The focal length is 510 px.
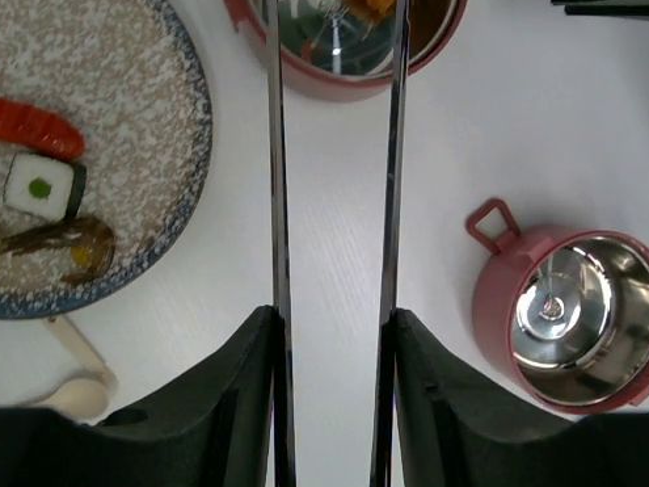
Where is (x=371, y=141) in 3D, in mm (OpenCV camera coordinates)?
(38, -81, 407)

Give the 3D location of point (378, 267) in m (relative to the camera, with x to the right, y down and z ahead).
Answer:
(0.045, 0.020, 0.421)

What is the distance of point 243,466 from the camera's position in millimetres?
87

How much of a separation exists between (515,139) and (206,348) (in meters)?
0.306

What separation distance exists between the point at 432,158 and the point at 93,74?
0.856ft

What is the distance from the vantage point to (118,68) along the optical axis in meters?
0.373

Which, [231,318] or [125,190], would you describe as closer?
[125,190]

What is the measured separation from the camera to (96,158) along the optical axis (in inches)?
14.84

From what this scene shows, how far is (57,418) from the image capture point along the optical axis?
3.8 centimetres

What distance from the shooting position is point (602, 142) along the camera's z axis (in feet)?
1.416

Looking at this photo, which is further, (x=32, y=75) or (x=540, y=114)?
(x=540, y=114)

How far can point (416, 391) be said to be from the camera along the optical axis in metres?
0.098

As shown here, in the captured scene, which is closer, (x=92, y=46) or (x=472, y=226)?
(x=92, y=46)

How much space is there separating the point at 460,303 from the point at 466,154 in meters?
0.126

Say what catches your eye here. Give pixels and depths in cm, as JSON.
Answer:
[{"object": "grey speckled plate", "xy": [173, 89], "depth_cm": 37.6}]

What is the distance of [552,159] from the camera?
0.427m

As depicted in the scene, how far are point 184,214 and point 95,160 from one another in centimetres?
7.5

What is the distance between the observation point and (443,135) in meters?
0.413
